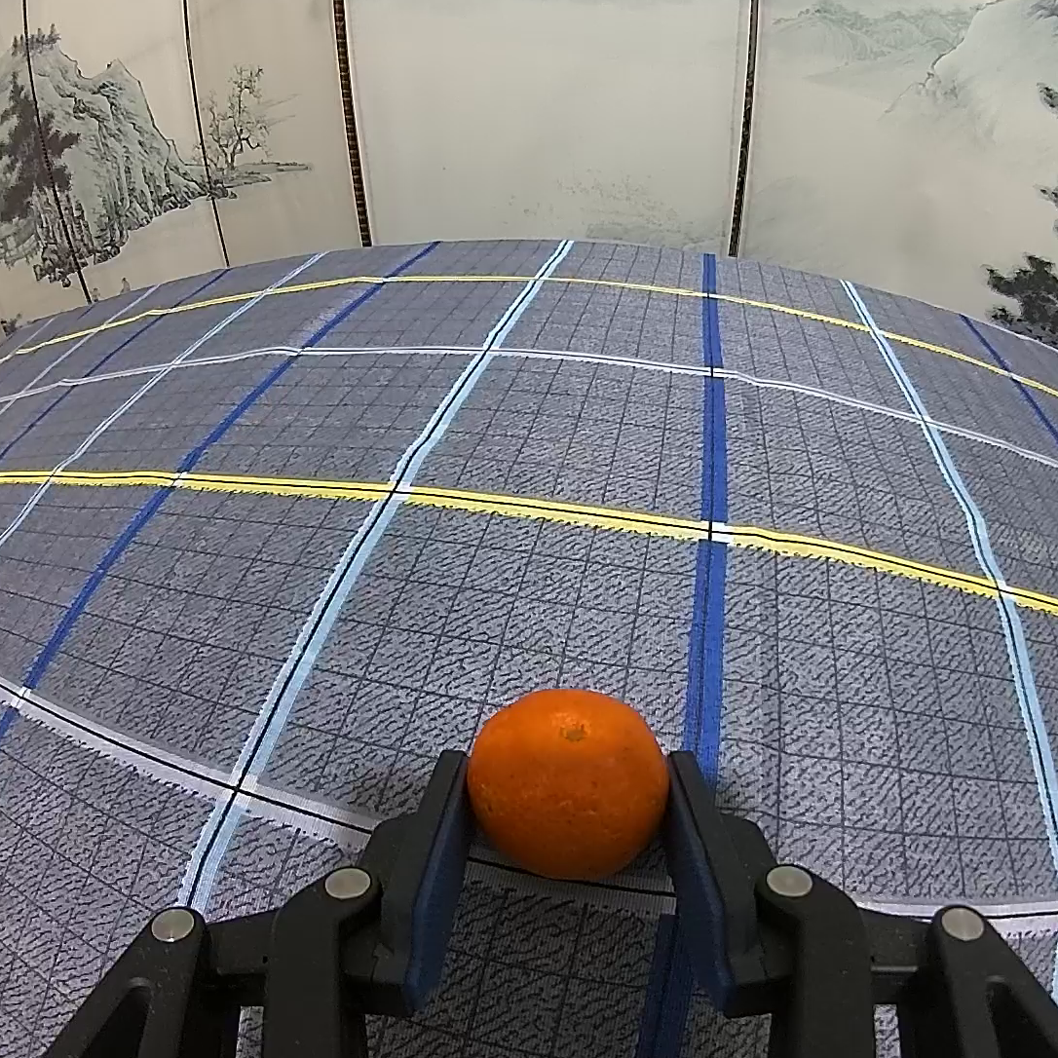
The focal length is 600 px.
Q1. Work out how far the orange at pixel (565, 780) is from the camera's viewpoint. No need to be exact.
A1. 10 cm

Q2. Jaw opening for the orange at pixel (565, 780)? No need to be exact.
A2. 4 cm

